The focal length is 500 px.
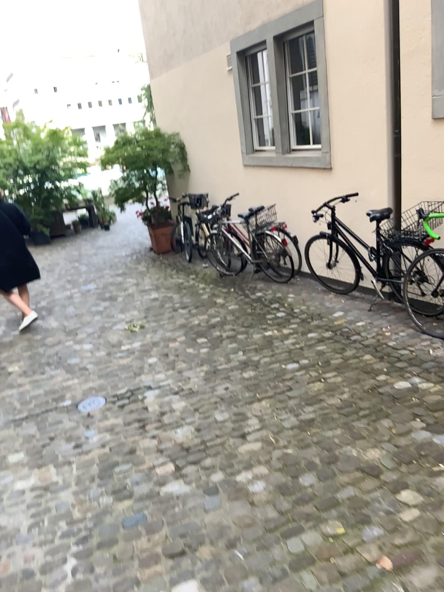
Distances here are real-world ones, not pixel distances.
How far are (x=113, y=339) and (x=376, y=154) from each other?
2936 mm

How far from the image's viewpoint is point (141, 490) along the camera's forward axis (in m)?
2.43

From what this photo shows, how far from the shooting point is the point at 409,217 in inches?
166

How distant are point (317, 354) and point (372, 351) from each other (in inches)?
15.9

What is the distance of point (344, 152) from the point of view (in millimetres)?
4848

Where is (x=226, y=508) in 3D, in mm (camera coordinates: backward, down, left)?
(-2219, 981, -25)

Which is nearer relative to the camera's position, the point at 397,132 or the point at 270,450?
the point at 270,450

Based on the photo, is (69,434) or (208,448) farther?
(69,434)

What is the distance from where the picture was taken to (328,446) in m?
2.56

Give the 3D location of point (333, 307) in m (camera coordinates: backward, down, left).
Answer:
(-4.80, 0.17, -1.08)

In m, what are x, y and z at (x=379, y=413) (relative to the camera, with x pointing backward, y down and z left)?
(-2.80, 0.70, -0.89)

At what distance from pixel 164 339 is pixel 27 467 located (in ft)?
6.27

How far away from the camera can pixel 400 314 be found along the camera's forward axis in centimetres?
432

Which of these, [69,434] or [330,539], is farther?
[69,434]

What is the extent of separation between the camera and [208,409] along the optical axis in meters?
3.10

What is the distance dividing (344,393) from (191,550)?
1456 mm

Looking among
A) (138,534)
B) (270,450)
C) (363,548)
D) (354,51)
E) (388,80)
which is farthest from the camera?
(354,51)

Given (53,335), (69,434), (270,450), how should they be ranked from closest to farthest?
(270,450)
(69,434)
(53,335)

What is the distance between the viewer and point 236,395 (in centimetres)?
324

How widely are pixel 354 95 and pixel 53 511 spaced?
410 centimetres

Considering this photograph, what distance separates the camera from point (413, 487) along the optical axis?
7.17 feet

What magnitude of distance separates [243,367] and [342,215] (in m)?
2.15

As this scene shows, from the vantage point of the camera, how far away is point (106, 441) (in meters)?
2.89
